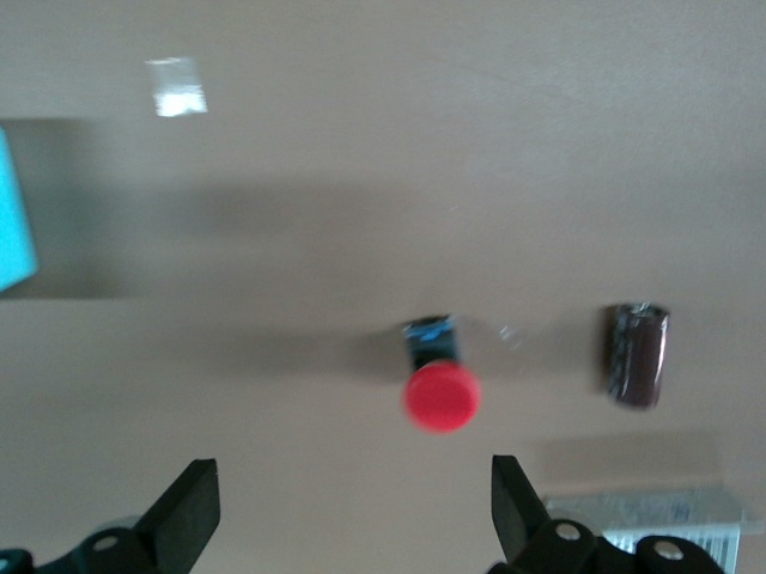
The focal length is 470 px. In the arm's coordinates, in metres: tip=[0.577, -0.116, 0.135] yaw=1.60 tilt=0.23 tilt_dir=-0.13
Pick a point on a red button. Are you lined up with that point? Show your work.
Red button: pixel (442, 396)
Where the gripper would land: (378, 320)
Offset right in the picture ≈ 0.036 m
Offset up in the picture ≈ -0.012 m
Picture right, in the arm's axes = (cos(yaw), sin(yaw)) = (cos(1.60), sin(1.60)) = (-0.029, 1.000)
Picture up, in the arm's axes = (-sin(yaw), cos(yaw)) = (-1.000, -0.029)
Move = offset right · picture right + offset up · picture up = 0.036 · (-0.029, 1.000) + (-0.012) · (-1.000, -0.029) = (0.011, 0.036) m
Goal = tip + move = (0.577, -0.116) + (0.011, 0.036) = (0.588, -0.080) m
Distance to move = √(0.011² + 0.036²) = 0.038 m
Lined up (within 0.02 m)? 0.038 ≥ 0.02, so no
